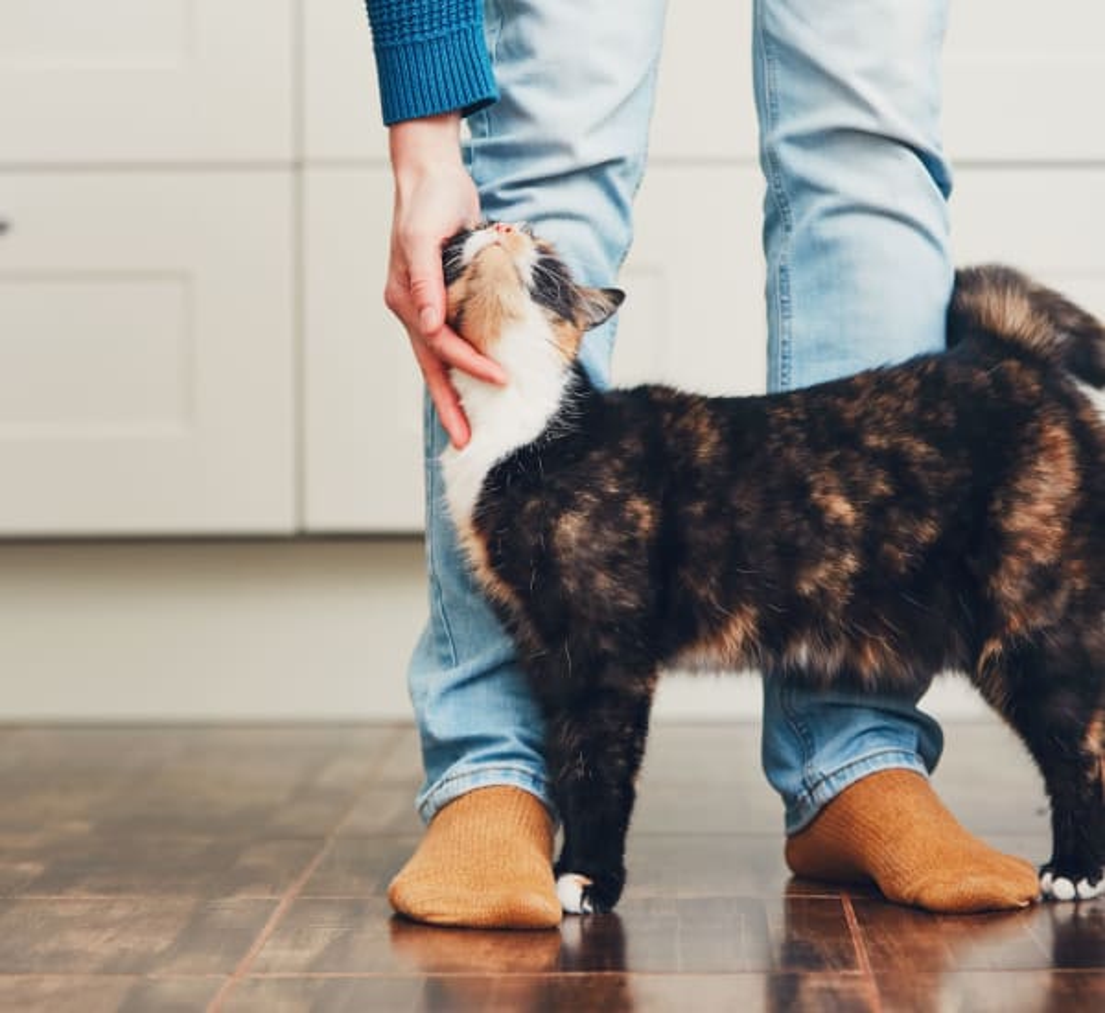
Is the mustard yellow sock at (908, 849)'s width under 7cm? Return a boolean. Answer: False
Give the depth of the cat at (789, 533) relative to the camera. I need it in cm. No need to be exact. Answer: 201cm.
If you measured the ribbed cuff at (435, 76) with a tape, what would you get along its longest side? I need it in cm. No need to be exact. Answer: 9cm.
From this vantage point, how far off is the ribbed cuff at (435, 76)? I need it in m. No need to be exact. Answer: 2.03m.
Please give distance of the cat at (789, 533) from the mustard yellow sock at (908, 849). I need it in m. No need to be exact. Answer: 0.26m.
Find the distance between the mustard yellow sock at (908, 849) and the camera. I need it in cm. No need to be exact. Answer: 204cm.
